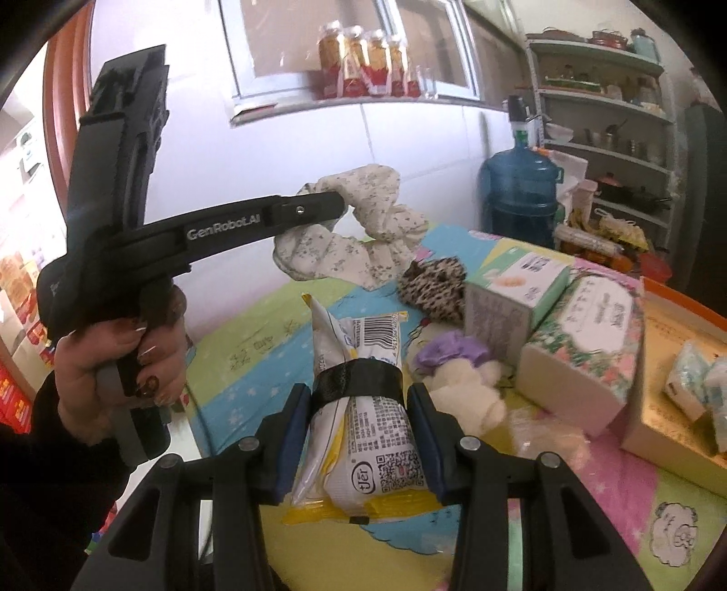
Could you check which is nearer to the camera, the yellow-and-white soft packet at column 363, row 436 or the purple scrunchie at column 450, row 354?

The yellow-and-white soft packet

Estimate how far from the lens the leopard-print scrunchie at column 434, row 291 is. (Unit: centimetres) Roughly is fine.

~28 cm

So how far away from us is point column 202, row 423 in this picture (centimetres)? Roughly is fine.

~23 cm

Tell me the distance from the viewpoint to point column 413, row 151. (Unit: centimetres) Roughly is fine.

~56 cm

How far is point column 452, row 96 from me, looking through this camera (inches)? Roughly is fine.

~26 in

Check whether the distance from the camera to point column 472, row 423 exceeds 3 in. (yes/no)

Yes

